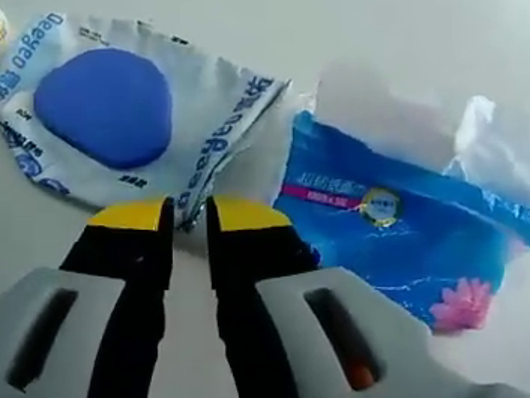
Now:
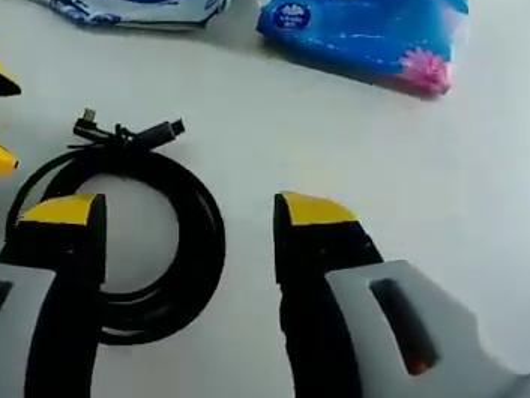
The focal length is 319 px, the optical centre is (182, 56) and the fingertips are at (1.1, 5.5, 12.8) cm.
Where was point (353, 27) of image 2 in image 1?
[383, 266]
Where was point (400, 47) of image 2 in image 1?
[439, 288]
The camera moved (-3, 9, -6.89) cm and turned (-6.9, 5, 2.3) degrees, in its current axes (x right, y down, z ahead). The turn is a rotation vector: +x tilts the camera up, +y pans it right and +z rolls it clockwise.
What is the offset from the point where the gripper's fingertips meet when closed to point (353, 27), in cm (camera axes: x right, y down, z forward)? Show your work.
Match in image 1: (383, 266)
Lens distortion: too large to triangulate
Depth by eye ≈ 17.8 cm
Right of the camera ≈ 10.6 cm
Down from the camera ≈ -1.8 cm
From the fingertips = (right, down, depth) - fingertips = (10.6, -1.8, 17.8) - (1.1, 5.5, 12.8) = (9.5, -7.3, 5.0) cm
Between the fingers? no
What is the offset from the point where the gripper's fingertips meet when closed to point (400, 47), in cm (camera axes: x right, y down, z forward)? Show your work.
Match in image 1: (439, 288)
Lens distortion: too large to triangulate
Depth by eye ≈ 16.4 cm
Right of the camera ≈ 13.4 cm
Down from the camera ≈ -0.6 cm
From the fingertips = (right, down, depth) - fingertips = (13.4, -0.6, 16.4) - (1.1, 5.5, 12.8) = (12.3, -6.1, 3.6) cm
Between the fingers? no
